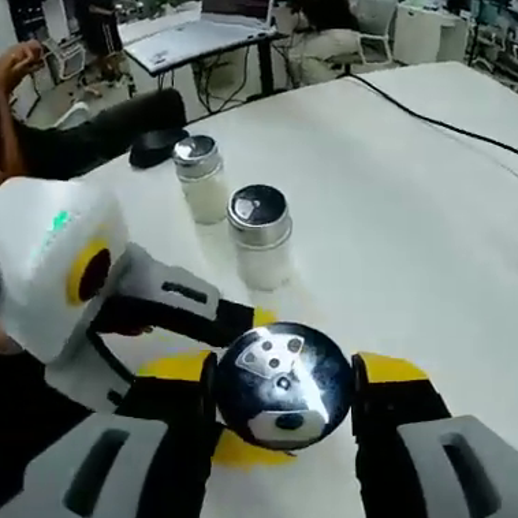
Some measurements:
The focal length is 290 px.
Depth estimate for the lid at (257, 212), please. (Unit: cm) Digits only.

20.1

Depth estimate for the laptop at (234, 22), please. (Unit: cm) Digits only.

53.0

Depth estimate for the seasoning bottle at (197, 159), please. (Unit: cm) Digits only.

25.0

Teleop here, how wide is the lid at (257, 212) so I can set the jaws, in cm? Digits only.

4.2

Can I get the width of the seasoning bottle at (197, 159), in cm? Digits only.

4.2

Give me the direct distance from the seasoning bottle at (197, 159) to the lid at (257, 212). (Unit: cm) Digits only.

9.3

